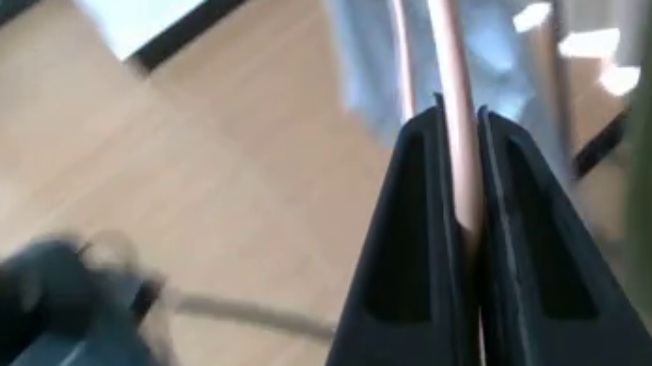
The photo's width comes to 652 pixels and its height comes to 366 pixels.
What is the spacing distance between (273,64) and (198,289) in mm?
618

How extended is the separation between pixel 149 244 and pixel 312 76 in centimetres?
57.4

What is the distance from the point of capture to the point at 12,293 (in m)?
0.51

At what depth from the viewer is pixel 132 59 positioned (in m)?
1.94

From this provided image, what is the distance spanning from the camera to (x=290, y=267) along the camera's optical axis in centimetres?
134.9

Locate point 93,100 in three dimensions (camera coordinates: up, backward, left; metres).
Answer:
(0.249, -1.932, 0.686)

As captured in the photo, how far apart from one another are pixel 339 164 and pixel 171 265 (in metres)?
0.46

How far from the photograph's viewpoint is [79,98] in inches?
77.13

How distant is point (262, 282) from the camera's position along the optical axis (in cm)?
136.6

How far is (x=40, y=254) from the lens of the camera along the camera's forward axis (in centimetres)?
55.6

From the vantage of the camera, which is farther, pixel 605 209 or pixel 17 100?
pixel 17 100

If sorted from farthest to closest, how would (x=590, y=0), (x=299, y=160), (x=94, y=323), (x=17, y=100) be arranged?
(x=17, y=100), (x=299, y=160), (x=590, y=0), (x=94, y=323)

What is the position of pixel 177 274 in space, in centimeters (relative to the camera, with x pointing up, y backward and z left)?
(-21.0, -147.6, 33.4)

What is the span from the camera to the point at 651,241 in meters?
0.60

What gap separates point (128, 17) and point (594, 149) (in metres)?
1.44

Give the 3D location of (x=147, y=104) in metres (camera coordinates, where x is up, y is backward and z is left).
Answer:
(0.225, -1.814, 0.498)

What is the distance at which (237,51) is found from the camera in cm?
174.8

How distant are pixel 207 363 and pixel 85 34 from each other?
1.29 meters

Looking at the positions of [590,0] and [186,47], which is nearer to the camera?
[590,0]

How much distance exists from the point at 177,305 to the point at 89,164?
58.3 cm

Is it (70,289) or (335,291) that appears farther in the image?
(335,291)

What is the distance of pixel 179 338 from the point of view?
1390 millimetres

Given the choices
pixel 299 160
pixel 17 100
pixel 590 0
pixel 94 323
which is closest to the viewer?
pixel 94 323
